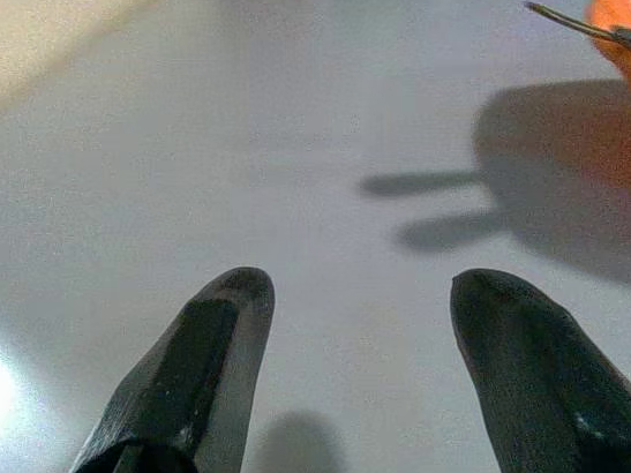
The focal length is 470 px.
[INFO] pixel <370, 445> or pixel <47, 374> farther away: pixel <47, 374>
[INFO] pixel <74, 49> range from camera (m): 0.388
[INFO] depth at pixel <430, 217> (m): 0.192
